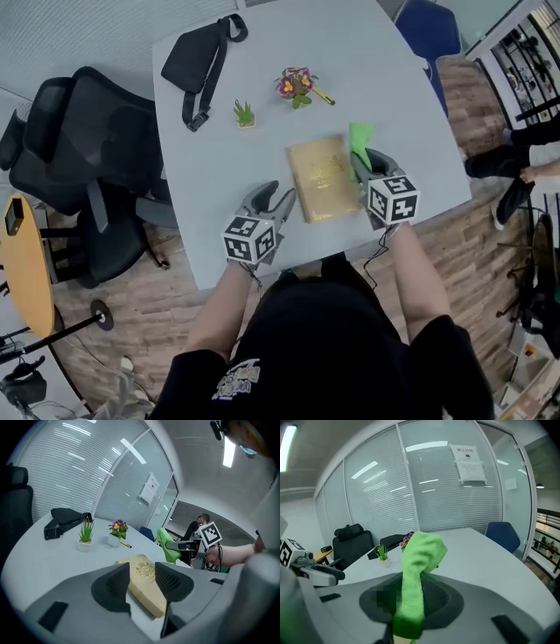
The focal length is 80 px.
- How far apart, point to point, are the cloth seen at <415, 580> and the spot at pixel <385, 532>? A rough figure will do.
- 38 inches.
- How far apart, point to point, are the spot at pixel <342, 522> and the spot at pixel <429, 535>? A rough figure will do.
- 68 inches.
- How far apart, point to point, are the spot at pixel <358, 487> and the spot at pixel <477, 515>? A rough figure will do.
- 62 inches.
